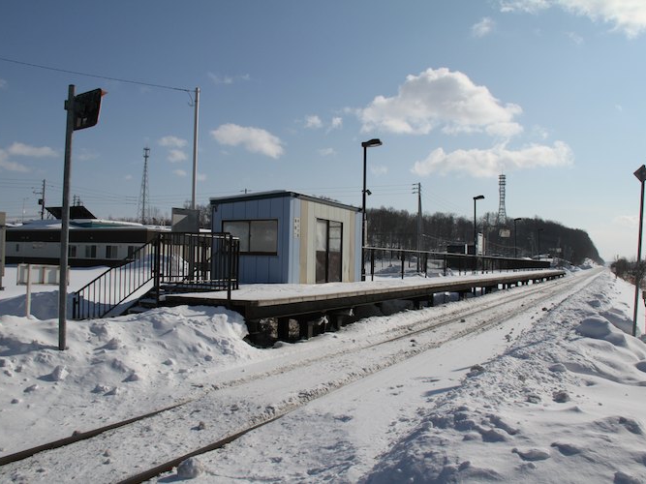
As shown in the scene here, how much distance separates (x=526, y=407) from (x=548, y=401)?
45 cm

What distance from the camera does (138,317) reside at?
8377mm

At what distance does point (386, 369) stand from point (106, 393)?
13.5ft

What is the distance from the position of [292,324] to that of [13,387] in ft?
19.6

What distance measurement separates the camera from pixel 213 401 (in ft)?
18.9

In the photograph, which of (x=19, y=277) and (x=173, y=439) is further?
(x=19, y=277)

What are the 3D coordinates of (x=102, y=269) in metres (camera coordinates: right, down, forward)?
(-14.49, 1.82, 31.15)

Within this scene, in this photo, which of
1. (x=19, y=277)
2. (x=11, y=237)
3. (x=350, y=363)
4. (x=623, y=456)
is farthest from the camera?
(x=11, y=237)

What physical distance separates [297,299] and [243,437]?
17.7 feet

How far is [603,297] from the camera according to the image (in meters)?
20.3

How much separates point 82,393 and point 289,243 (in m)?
8.09

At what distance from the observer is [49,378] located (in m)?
6.02

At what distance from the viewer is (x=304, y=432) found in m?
4.78

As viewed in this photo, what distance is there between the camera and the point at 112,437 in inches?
184

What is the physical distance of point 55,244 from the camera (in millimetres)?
43218

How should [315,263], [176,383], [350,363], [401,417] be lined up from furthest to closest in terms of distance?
[315,263]
[350,363]
[176,383]
[401,417]

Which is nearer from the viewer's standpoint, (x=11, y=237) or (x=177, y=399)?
(x=177, y=399)

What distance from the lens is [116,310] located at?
13.6 meters

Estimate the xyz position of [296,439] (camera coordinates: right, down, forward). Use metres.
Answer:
(-0.25, 1.94, 4.59)

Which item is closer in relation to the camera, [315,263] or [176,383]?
[176,383]

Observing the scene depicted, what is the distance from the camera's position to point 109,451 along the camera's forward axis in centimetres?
435

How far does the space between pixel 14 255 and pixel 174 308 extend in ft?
150

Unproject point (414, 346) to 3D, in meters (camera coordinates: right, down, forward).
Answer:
(1.90, 2.17, 9.73)
